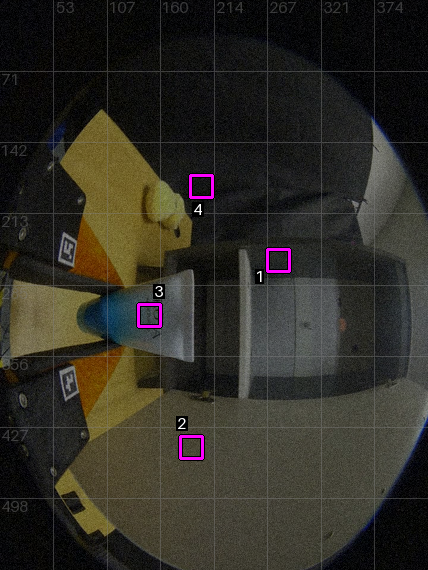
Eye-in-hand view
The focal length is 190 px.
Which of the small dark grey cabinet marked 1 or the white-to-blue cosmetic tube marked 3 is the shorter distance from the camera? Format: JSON {"answer": "white-to-blue cosmetic tube"}
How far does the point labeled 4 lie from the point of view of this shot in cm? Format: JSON {"answer_cm": 95.5}
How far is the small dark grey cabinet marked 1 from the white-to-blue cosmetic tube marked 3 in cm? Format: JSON {"answer_cm": 44.3}
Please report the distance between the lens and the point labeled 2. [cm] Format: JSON {"answer_cm": 19.3}
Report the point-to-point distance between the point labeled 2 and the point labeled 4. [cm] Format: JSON {"answer_cm": 107.2}
